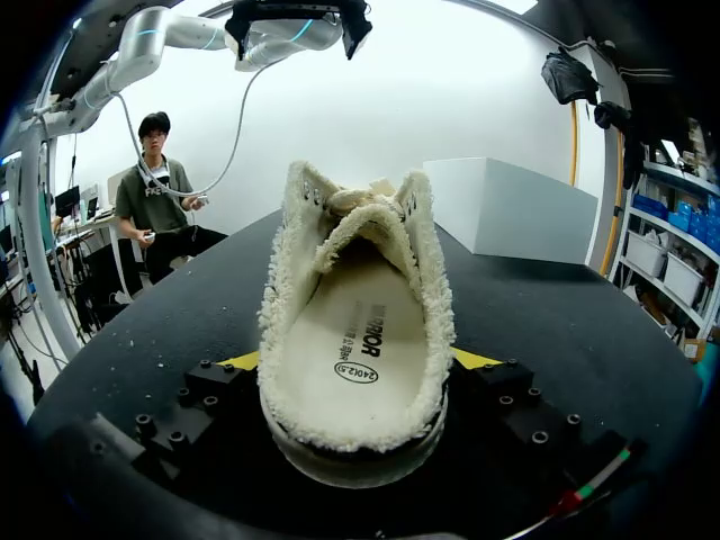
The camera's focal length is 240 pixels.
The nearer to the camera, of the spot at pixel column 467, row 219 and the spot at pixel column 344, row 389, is the spot at pixel column 344, row 389.
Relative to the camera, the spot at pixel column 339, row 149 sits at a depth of 136.4 cm.
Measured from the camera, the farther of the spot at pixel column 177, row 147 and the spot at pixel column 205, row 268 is the spot at pixel column 177, row 147.
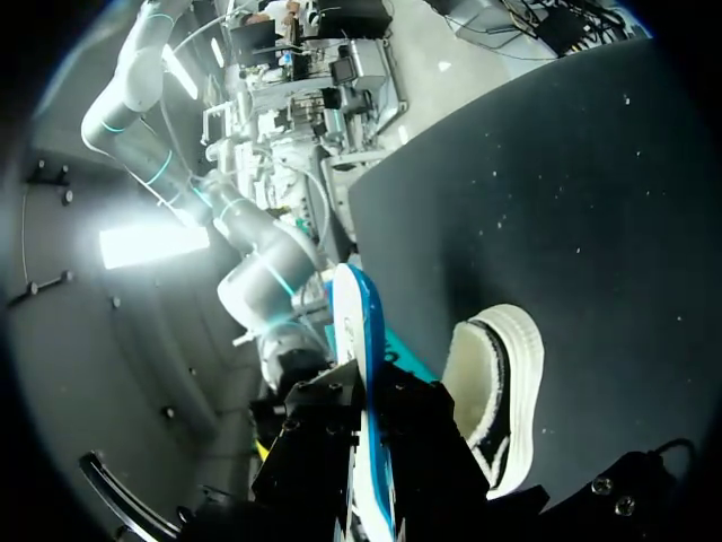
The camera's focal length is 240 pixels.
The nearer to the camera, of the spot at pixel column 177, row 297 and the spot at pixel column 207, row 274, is the spot at pixel column 177, row 297.
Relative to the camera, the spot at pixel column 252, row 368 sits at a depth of 411.2 cm.
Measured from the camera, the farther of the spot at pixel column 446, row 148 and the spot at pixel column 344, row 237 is the spot at pixel column 344, row 237.
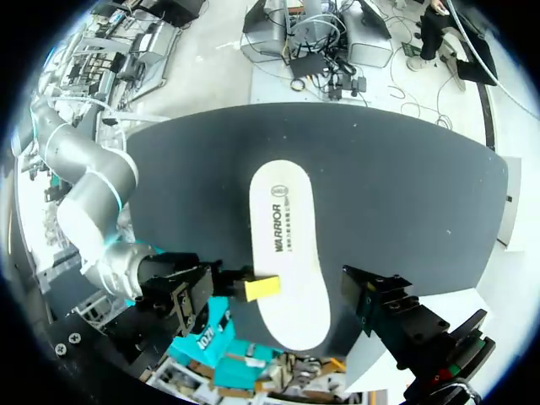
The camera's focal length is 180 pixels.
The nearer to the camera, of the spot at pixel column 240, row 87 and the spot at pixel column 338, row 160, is the spot at pixel column 338, row 160.
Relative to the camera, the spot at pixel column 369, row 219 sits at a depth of 29.1 cm.
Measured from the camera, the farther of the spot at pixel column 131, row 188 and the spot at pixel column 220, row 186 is the spot at pixel column 220, row 186.
